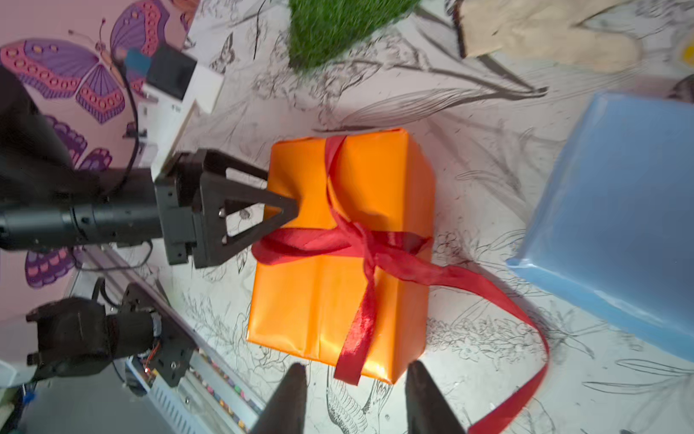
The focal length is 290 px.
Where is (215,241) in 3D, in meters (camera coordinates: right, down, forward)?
(-0.099, 0.017, 0.221)

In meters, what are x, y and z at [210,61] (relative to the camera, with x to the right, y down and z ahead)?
(-0.255, -0.272, 0.545)

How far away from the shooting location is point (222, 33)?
541mm

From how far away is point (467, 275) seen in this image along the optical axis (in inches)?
10.88

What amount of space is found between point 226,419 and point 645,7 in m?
0.632

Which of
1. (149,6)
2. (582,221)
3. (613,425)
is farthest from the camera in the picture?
(149,6)

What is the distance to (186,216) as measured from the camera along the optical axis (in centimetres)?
21.2

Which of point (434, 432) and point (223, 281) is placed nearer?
point (434, 432)

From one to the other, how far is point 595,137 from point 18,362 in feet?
1.903

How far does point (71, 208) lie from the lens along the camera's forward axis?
0.678ft

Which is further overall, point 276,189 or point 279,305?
point 276,189

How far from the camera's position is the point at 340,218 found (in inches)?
8.85

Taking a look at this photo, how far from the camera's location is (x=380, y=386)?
310 mm

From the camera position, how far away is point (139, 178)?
225 millimetres

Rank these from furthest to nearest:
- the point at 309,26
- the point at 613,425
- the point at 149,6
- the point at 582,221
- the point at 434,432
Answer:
the point at 149,6 → the point at 309,26 → the point at 613,425 → the point at 582,221 → the point at 434,432

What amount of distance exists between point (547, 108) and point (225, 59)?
20.21 inches

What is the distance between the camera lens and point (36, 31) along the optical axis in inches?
19.39

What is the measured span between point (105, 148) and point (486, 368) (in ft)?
2.559

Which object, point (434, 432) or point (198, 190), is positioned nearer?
point (434, 432)

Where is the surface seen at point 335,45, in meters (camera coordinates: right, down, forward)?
(-0.016, -0.223, 0.401)

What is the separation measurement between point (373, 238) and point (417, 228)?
2.10 inches

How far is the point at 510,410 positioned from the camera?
250mm

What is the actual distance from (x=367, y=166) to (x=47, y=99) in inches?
25.51
